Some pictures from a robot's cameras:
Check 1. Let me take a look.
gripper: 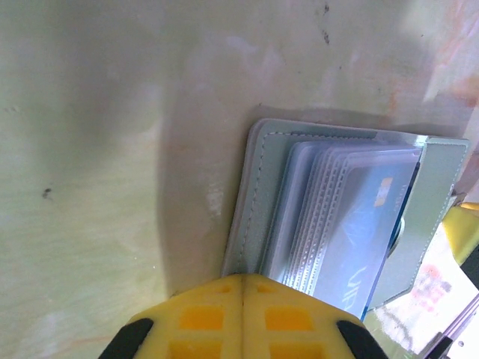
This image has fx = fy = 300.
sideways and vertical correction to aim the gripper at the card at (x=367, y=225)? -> 4.6 cm right, then 0.4 cm up.
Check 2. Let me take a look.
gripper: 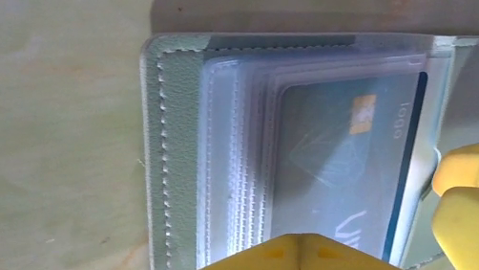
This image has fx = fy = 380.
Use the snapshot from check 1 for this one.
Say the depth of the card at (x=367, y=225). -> 10.9 cm.
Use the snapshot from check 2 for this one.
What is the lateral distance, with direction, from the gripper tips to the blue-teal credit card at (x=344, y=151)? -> 1.3 cm right.
